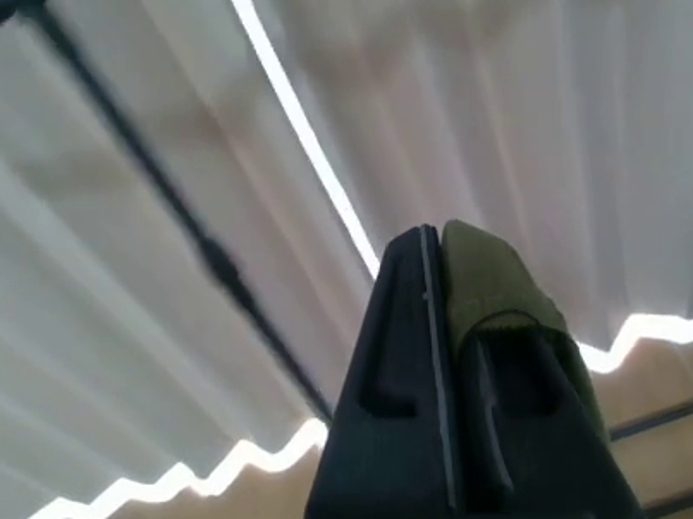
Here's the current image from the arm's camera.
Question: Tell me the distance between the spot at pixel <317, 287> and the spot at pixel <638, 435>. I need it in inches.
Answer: ~28in

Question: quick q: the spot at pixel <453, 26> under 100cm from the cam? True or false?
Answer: true

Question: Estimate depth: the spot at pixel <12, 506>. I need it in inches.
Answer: ~55in

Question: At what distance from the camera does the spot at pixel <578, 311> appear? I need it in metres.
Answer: ~1.09m

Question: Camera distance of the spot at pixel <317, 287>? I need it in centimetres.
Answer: ~103cm

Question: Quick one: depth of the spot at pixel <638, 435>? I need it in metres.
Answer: ~1.05m

